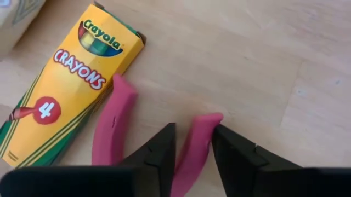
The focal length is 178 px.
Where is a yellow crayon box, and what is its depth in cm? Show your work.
Pixel: (65, 82)
Opposite edges: (12, 165), (120, 21)
Size in the image = sqrt((120 - 12)**2 + (165 - 21)**2) = 180 px
Real size ~ 10.0 cm
Distance from the camera = focal length * real size / size in the image = 178 * 10.0 / 180 = 9.9 cm
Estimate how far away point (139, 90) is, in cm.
11.0
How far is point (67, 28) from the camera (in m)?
0.112
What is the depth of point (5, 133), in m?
0.098
